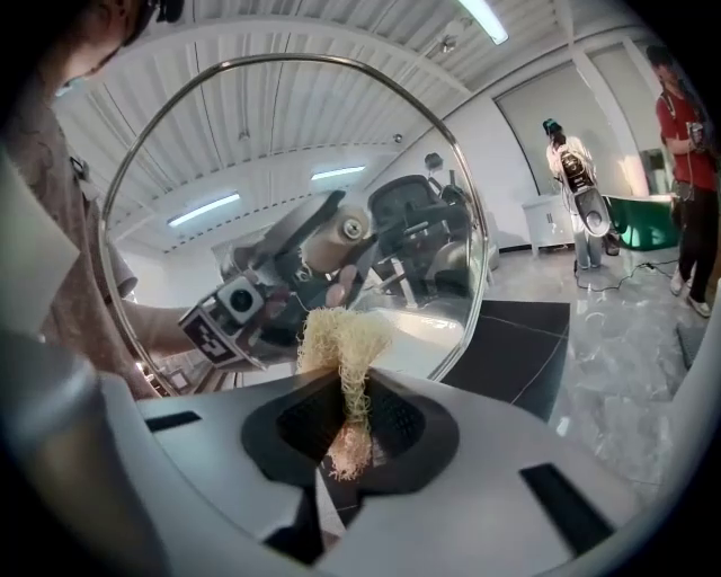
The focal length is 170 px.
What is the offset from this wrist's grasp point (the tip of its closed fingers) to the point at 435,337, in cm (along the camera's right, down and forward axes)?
(17.6, 6.3, 24.3)

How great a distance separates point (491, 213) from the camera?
93.84 inches

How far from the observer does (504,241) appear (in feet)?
7.840

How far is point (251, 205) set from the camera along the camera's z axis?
3297 millimetres

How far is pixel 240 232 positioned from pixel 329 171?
8.681 feet

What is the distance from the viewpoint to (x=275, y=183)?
2.927 metres

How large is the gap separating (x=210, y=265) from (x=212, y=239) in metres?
0.640

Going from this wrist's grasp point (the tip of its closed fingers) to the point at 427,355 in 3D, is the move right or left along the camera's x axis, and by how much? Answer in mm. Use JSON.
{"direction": "right", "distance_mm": 140}

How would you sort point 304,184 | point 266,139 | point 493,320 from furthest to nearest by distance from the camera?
point 304,184 > point 266,139 > point 493,320

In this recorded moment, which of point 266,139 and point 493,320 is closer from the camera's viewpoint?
point 493,320

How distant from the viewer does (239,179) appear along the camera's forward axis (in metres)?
2.052

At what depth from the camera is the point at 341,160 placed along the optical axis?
310.3cm

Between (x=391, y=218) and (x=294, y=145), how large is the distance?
2655 millimetres

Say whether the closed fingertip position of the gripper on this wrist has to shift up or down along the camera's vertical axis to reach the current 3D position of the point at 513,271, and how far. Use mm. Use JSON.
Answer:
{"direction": "up", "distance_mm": 239}

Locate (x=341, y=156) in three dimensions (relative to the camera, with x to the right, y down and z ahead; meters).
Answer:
(-0.308, -2.376, 2.693)

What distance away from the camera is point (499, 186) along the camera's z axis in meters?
2.081

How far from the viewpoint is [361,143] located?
276.4 cm

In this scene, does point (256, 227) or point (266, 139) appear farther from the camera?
point (256, 227)

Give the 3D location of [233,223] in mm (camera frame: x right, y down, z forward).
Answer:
(-3084, -1520, 3530)

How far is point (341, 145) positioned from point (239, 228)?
10.031 ft

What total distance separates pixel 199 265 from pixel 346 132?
4349 millimetres

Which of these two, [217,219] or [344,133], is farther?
[217,219]

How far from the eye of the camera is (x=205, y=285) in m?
3.418

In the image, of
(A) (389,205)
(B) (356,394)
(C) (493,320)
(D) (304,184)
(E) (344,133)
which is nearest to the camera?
(B) (356,394)

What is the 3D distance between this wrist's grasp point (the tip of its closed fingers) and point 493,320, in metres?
0.350

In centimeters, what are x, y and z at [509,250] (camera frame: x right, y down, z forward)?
(263.9, -60.2, 237.6)

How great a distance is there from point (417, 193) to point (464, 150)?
9.914ft
